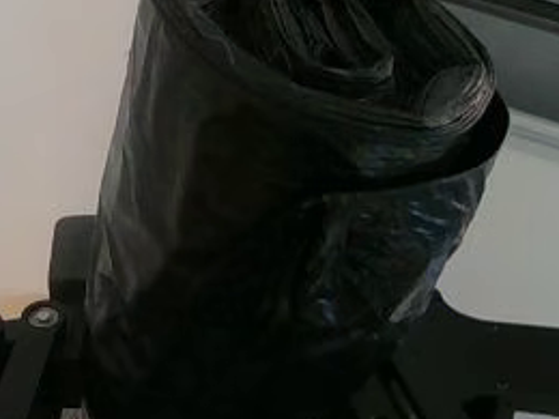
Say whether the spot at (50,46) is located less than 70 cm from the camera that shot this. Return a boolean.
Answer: True
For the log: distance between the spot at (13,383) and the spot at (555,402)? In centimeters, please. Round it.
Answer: 21 cm.
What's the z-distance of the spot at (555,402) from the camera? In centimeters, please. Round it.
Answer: 29 cm.
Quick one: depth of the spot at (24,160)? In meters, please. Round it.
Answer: 0.56 m.
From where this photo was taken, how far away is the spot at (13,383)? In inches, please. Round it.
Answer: 5 in.
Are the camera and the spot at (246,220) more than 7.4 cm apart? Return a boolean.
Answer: True
